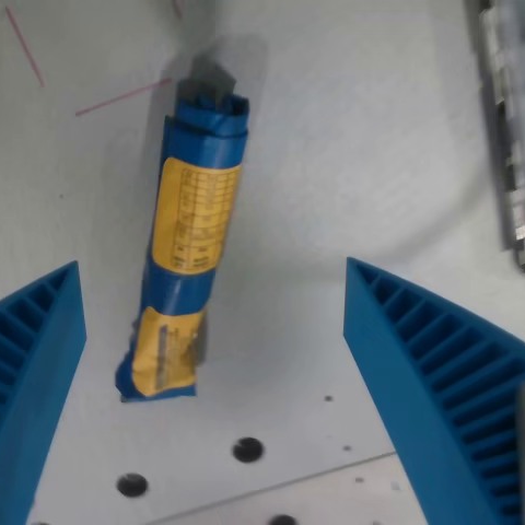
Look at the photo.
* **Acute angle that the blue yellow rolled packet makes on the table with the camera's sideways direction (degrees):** 78 degrees
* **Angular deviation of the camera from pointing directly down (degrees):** 26 degrees
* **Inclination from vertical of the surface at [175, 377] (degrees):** 63 degrees
